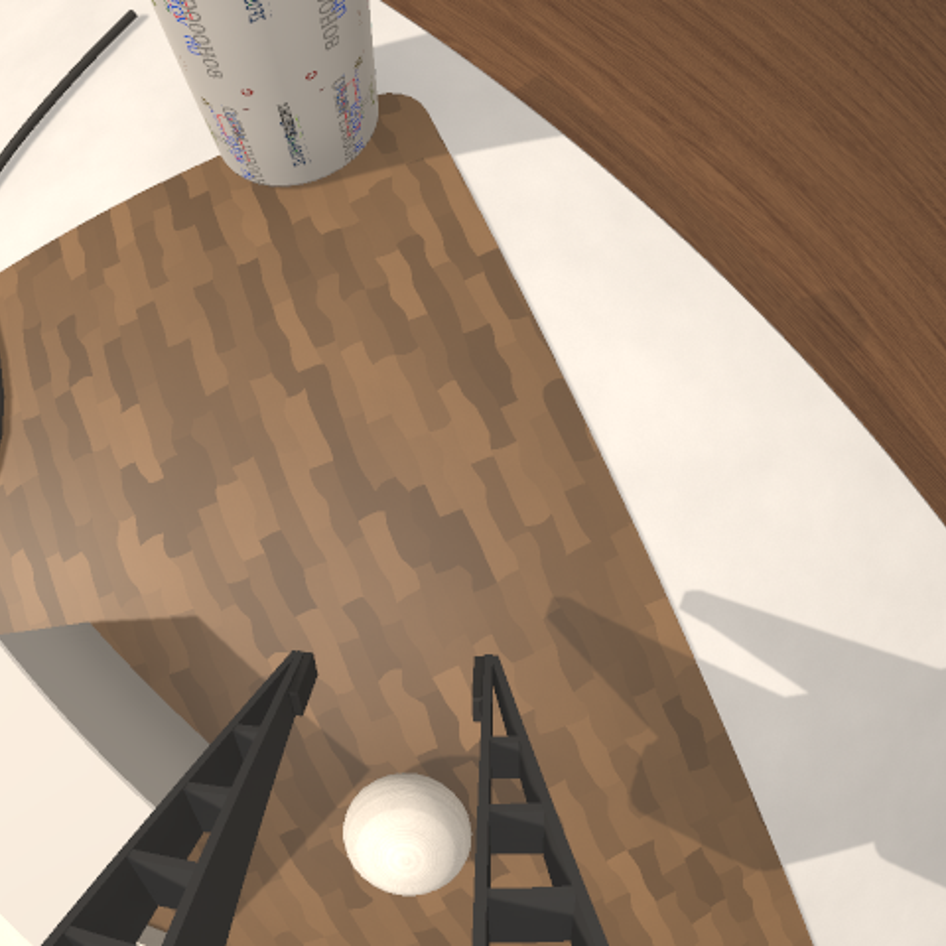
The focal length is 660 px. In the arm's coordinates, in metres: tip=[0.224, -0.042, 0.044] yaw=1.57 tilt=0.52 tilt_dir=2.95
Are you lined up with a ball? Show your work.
Ball: at (406, 834)
Spot straight below the gripper: (409, 628)
Gap right in the picture ≈ -0.001 m
Gap up in the picture ≈ -0.056 m
Picture right, in the arm's axes = (cos(yaw), sin(yaw)) = (cos(1.57), sin(1.57)) = (0.001, 1.000)
Picture up, in the arm's axes = (-sin(yaw), cos(yaw)) = (-1.000, 0.001)
Move = gap right · picture right + gap up · picture up = -0.001 · (0.001, 1.000) + (-0.056) · (-1.000, 0.001) = (0.056, -0.001) m
New position = tip + move = (0.224, -0.042) + (0.056, -0.001) = (0.280, -0.043) m
Length of the move = √(0.056² + (-0.001)²) = 0.056 m
Lined up (within 0.02 m)? 0.056 ≥ 0.02, so no
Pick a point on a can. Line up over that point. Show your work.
Can: at (278, 81)
Spot straight below the gripper: (409, 628)
Gap right in the picture ≈ -0.042 m
Gap up in the picture ≈ 0.160 m
Picture right, in the arm's axes = (cos(yaw), sin(yaw)) = (cos(1.57), sin(1.57)) = (0.001, 1.000)
Picture up, in the arm's axes = (-sin(yaw), cos(yaw)) = (-1.000, 0.001)
Move = gap right · picture right + gap up · picture up = -0.042 · (0.001, 1.000) + 0.160 · (-1.000, 0.001) = (-0.160, -0.042) m
New position = tip + move = (0.224, -0.042) + (-0.160, -0.042) = (0.064, -0.084) m
Length of the move = √((-0.160)² + (-0.042)²) = 0.165 m
Lined up already (within 0.02 m)? 0.165 ≥ 0.02, so no
